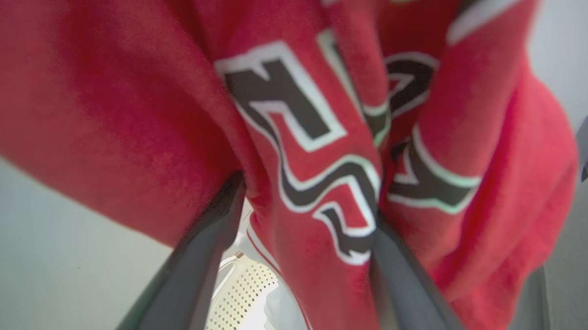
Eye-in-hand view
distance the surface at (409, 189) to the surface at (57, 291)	898 mm
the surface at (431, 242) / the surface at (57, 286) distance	900 mm
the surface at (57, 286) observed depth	594 mm
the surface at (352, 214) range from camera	70 mm
